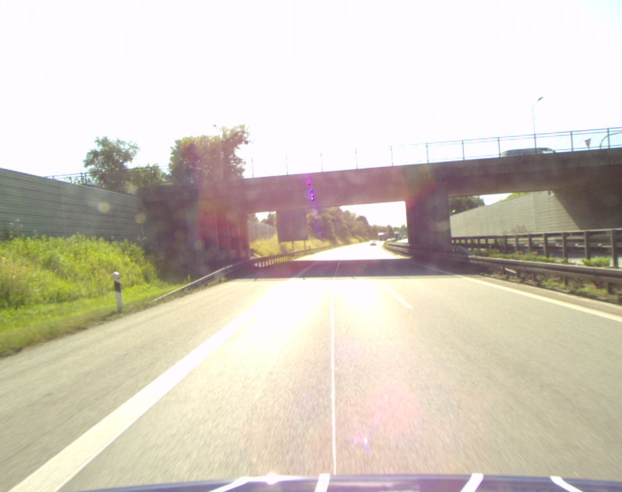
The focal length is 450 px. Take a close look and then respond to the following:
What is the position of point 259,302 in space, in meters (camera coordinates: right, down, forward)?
(-1.46, 1.62, 13.12)

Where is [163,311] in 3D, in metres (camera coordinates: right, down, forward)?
(-3.75, 1.68, 11.74)

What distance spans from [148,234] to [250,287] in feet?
45.3

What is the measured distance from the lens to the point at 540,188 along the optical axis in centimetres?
4227

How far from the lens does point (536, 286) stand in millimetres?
13992

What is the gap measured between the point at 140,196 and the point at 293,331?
2278cm

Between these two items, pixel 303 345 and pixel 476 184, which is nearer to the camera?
pixel 303 345

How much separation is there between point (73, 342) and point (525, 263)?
13.0 metres

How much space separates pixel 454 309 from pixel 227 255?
2877cm

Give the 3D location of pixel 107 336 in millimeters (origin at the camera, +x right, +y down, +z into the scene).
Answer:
(-3792, 1703, 8569)

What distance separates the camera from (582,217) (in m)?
40.5

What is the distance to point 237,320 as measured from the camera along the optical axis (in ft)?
32.9

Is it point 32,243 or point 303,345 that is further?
point 32,243

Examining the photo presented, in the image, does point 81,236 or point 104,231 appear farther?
point 104,231

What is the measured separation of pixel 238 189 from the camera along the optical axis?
2777 cm

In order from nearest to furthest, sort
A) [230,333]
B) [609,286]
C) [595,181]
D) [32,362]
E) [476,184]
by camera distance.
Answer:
[32,362]
[230,333]
[609,286]
[476,184]
[595,181]

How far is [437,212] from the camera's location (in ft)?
95.1

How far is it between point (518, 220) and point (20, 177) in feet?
185

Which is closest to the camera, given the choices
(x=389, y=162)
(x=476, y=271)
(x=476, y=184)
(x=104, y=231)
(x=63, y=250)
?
(x=63, y=250)

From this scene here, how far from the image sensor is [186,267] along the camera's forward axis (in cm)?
2743

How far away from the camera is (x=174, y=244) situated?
3257cm

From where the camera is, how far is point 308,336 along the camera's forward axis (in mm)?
8086

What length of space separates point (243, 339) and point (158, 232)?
23978 mm
